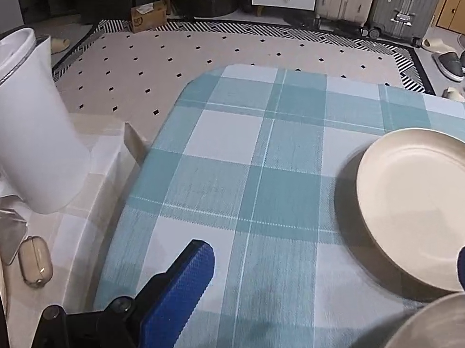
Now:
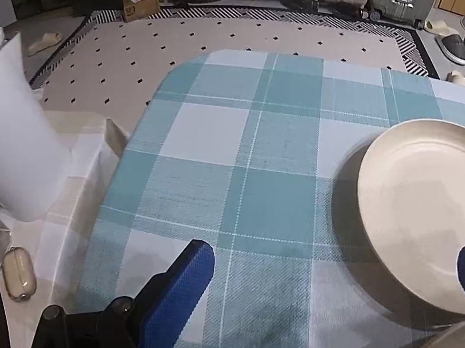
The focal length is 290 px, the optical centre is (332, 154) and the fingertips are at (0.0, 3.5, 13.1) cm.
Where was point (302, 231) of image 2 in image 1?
[309, 219]
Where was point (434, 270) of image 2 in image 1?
[423, 254]
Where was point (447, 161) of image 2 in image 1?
[435, 165]
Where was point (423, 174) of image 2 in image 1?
[414, 175]
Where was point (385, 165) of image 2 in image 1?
[380, 166]
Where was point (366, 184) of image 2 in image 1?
[364, 182]
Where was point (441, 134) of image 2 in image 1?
[429, 142]
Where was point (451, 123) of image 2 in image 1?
[440, 133]
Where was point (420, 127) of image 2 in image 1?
[411, 135]
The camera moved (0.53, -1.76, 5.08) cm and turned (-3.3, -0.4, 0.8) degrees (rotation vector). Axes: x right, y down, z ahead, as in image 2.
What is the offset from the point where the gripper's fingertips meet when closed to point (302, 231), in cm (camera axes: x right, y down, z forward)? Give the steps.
In image 1: (309, 219)
Lens distortion: small
With the camera's turn undone = (309, 219) rotated by (3.3, 0.4, -0.8) degrees = (312, 202)
Shift in y = 202 - 231 = -29 px
Pixels from centre = 202 - 154 = 48 px
Depth = (focal length * move down - pixels from centre * move ahead) / shift = (290 * (-1.76) - 48 * 5.08) / (-29) = (-510.4 - 243.84) / (-29) = -754.24 / (-29) = 26.0 cm
Right of the camera: about -2.8 cm
Down from the camera: about 7.1 cm
Offset = (right, down, depth) - fingertips = (-2.8, 7.1, 26.0) - (0.0, 3.5, 13.1) = (-2.8, 3.6, 12.9) cm
Would the fingertips close on that exact spot? no
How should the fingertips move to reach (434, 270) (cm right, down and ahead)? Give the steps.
In image 1: (423, 254)
Lens distortion: too large to triangulate
Depth: about 24.3 cm
Right of the camera: about 9.5 cm
Down from the camera: about 10.8 cm
Offset = (right, down, depth) - fingertips = (9.5, 10.8, 24.3) - (0.0, 3.5, 13.1) = (9.5, 7.3, 11.2) cm
Would the fingertips close on that exact spot? no
